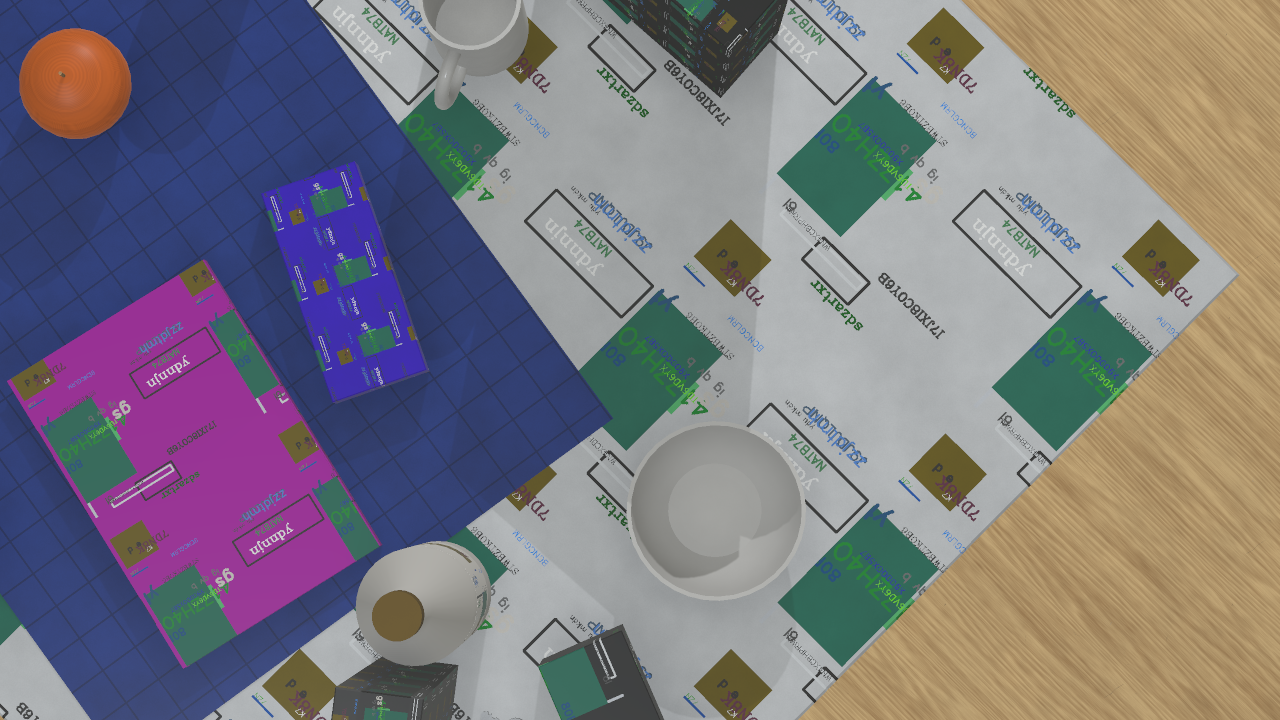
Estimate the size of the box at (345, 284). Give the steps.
Real span ≈ 15.9 cm
Edge pixels: (308, 177), (381, 387)
Span in the image = √((381 − 308)² + (387 − 177)²) = 222 px
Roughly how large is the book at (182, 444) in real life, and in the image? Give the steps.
Real span ≈ 24.2 cm
Edge pixels: (105, 320), (282, 606)
Span in the image = √((282 − 105)² + (606 − 320)²) = 336 px
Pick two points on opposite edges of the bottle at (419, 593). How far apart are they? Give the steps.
Real span ≈ 7.3 cm
Edge pixels: (398, 550), (449, 653)
Span in the image = √((449 − 398)² + (653 − 550)²) = 115 px
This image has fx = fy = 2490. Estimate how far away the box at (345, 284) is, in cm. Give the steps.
Distance = focal length × real span ÷ span in the image = 2490 × 15.9 ÷ 222 = 178.3 cm
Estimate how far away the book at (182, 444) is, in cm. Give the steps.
Distance = focal length × real span ÷ span in the image = 2490 × 24.2 ÷ 336 = 179.3 cm
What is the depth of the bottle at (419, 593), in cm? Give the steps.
Distance = focal length × real span ÷ span in the image = 2490 × 7.3 ÷ 115 = 158.1 cm
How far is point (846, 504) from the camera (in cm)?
179.2
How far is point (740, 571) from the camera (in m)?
1.773
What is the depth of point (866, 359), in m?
1.797
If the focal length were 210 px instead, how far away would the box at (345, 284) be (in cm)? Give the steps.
Distance = focal length × real span ÷ span in the image = 210 × 15.9 ÷ 222 = 15.0 cm
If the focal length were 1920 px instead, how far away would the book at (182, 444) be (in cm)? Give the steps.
Distance = focal length × real span ÷ span in the image = 1920 × 24.2 ÷ 336 = 138.3 cm
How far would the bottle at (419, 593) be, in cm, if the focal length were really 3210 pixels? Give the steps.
Distance = focal length × real span ÷ span in the image = 3210 × 7.3 ÷ 115 = 203.8 cm
